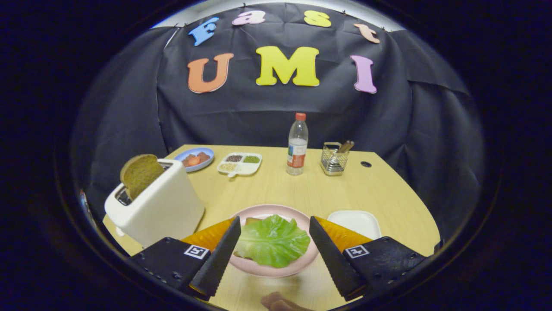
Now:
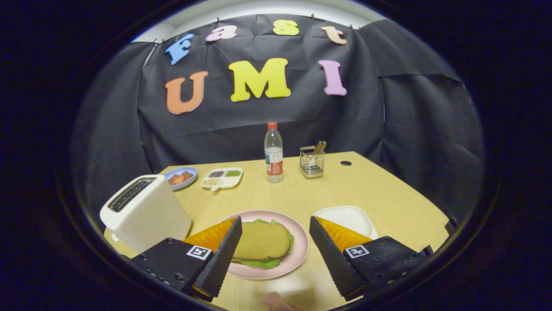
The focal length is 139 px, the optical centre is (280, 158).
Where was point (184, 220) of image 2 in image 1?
[197, 208]
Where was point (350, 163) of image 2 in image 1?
[370, 165]
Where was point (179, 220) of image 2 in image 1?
[191, 209]
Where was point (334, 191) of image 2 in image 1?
[350, 192]
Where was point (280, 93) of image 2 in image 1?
[309, 82]
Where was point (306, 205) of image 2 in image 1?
[323, 204]
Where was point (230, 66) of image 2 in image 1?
[258, 50]
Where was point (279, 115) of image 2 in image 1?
[305, 105]
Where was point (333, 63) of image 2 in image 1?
[366, 60]
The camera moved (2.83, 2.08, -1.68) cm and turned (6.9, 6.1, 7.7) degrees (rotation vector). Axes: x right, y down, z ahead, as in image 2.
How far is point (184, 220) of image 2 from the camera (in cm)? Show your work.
Same point in image 1: (197, 208)
Lens distortion: too large to triangulate
Depth ≈ 23.6 cm
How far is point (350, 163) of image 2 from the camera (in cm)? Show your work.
Same point in image 1: (370, 165)
Lens distortion: too large to triangulate
Depth ≈ 63.9 cm
